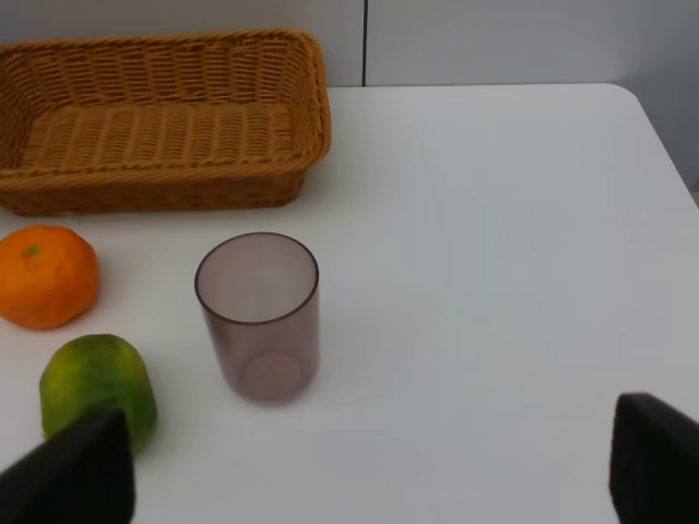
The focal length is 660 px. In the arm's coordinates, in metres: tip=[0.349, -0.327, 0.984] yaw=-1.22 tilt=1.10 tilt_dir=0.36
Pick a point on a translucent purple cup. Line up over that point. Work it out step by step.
Translucent purple cup: at (256, 283)
Spot straight below the gripper: below the picture
Gap right in the picture: about -0.064 m
Gap up in the picture: about 0.203 m
Picture right, in the arm's axes = (cos(yaw), sin(yaw)) = (cos(-1.22), sin(-1.22)) = (0.344, -0.939)
Picture up, in the arm's axes = (-sin(yaw), cos(yaw)) = (0.939, 0.344)
Move = gap right * picture right + gap up * picture up = -0.064 * (0.344, -0.939) + 0.203 * (0.939, 0.344) = (0.169, 0.130) m
New position = tip + move = (0.349, -0.327) + (0.169, 0.130) = (0.518, -0.197) m
Length of the move = sqrt(0.169^2 + 0.130^2) = 0.213 m
Lined up before the move (within 0.02 m)? 0.213 >= 0.02, so no
